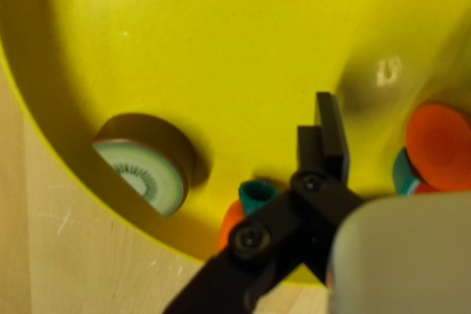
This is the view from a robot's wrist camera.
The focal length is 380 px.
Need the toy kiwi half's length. 4.7 cm.
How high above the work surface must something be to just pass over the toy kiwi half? It reaches 2.4 cm.
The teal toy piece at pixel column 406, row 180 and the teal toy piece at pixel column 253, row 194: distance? Around 7.3 cm.
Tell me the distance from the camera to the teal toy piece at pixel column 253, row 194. It's roughly 18.8 cm from the lens.
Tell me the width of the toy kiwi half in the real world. Around 3.2 cm across.
